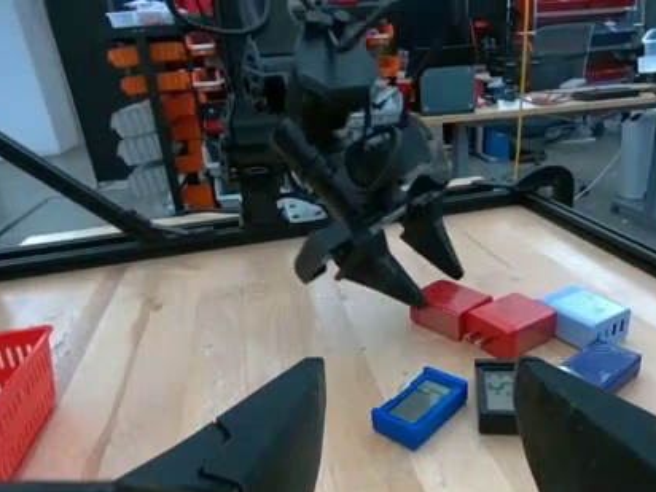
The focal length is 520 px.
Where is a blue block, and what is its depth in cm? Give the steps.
Location: (594, 319)
Edges: (542, 301), (624, 336)
Apparent size = sqrt((624 - 542)^2 + (336 - 301)^2) = 89 px
Physical size ≈ 6.6 cm
Distance from the camera = focal length * physical size / apparent size = 520 * 6.6 / 89 = 38.6 cm
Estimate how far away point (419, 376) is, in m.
0.36
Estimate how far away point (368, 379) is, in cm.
38.3
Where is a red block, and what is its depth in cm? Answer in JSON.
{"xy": [452, 300], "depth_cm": 43.3}
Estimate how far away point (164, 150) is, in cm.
245.9
